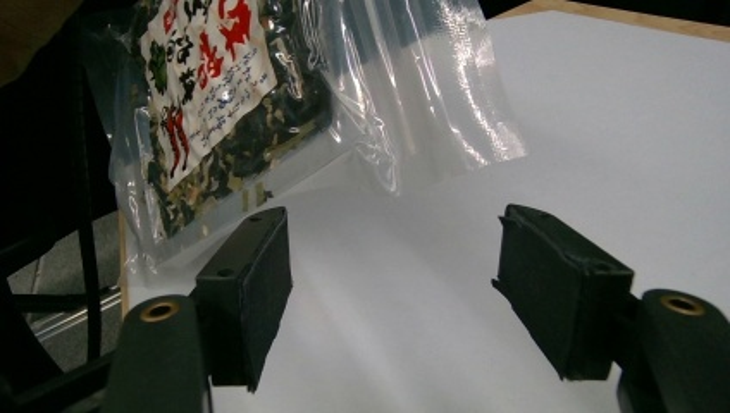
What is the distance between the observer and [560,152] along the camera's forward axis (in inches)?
10.07

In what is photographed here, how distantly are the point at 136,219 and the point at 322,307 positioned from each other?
17.8cm

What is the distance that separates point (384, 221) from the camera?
242mm

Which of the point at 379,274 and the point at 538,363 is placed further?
the point at 379,274

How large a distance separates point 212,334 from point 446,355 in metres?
0.131

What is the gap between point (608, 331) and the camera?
0.235 feet

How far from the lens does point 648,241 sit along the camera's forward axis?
0.195 meters

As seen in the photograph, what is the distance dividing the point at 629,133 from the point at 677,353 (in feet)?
0.839

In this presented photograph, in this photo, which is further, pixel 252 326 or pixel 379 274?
pixel 379 274

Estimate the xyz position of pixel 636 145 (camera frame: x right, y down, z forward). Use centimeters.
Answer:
(18.1, -4.1, 24.8)

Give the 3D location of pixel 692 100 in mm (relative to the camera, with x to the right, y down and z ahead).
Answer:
(238, -77, 269)

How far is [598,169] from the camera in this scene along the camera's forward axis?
0.239m

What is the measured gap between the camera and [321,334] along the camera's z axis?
194mm

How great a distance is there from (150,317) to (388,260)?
163mm

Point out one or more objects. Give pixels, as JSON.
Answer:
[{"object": "bag", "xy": [224, 95]}]

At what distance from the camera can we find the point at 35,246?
11.30 inches

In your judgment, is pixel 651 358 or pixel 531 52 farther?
pixel 531 52

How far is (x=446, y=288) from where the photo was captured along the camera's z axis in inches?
7.85
